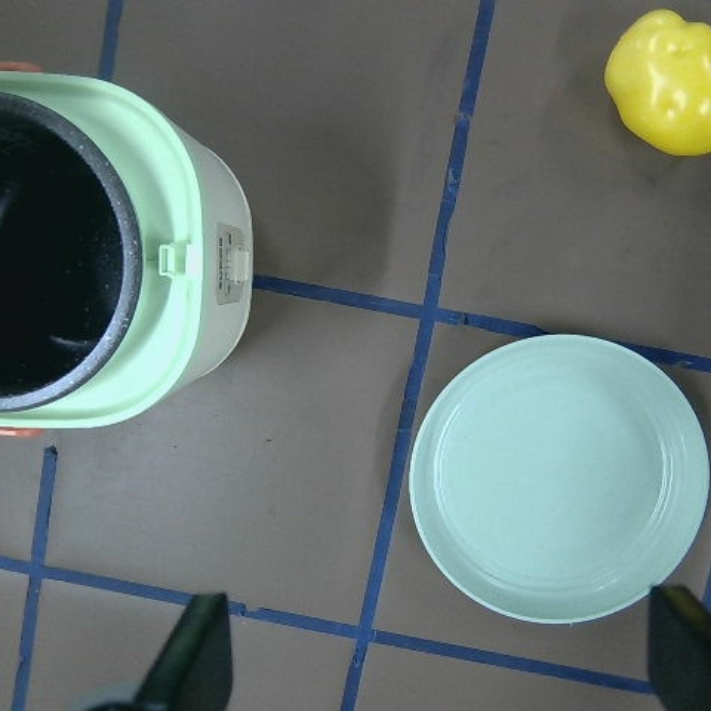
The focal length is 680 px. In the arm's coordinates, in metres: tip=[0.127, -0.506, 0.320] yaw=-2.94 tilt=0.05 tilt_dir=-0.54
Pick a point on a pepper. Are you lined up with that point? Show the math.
Pepper: at (674, 83)
Spot straight below the gripper: (420, 410)
Offset right in the picture ≈ 0.154 m
Offset up in the picture ≈ 0.204 m
Picture right, in the arm's axes = (cos(yaw), sin(yaw)) = (cos(-2.94), sin(-2.94)) = (-0.980, -0.200)
Picture up, in the arm's axes = (-sin(yaw), cos(yaw)) = (0.200, -0.980)
Move = offset right * picture right + offset up * picture up = 0.154 * (-0.980, -0.200) + 0.204 * (0.200, -0.980) = (-0.110, -0.231) m
Goal = tip + move = (0.127, -0.506) + (-0.110, -0.231) = (0.017, -0.737) m
Length of the move = sqrt((-0.110)^2 + (-0.231)^2) = 0.256 m
Lined up (within 0.02 m)? 0.256 >= 0.02, so no
